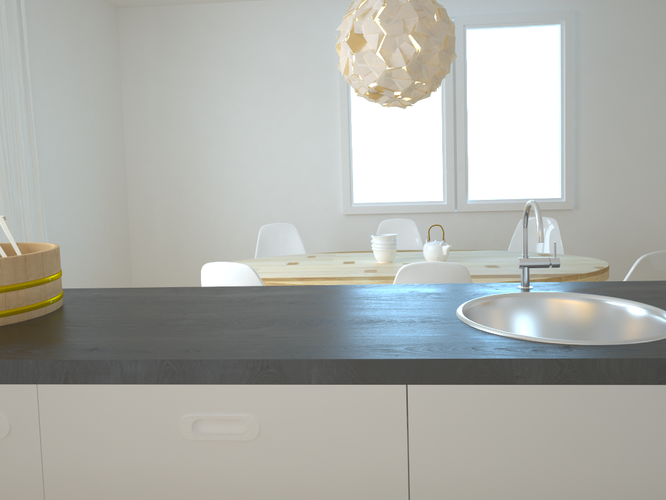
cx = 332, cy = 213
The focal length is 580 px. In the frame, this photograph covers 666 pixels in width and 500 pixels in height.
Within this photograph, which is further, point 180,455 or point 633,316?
point 633,316

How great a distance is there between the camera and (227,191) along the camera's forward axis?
4.95 meters

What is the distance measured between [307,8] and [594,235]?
9.90 ft

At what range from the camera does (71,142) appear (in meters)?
4.13

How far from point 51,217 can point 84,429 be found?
329cm

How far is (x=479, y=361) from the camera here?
0.88m

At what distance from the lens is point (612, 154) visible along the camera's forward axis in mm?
4676

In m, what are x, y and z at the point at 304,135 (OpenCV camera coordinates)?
(-0.24, -0.66, 4.86)

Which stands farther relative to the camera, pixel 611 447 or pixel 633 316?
pixel 633 316

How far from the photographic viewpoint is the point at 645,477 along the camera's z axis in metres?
0.87

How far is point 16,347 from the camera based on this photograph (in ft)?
3.32

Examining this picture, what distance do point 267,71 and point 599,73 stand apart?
8.90 feet

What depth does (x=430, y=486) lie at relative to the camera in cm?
90

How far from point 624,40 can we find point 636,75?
0.30m

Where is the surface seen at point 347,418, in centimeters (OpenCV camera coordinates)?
(2, 32, 90)

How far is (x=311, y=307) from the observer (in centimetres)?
125

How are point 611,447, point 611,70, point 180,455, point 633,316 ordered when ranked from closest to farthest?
point 611,447
point 180,455
point 633,316
point 611,70

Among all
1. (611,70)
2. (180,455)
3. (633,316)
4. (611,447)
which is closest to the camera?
(611,447)

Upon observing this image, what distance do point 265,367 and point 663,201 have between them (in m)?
4.69

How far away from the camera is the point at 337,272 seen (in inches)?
118

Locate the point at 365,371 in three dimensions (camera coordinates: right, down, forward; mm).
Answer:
(50, 245, 894)

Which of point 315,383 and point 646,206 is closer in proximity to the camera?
point 315,383

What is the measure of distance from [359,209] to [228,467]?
12.9 feet
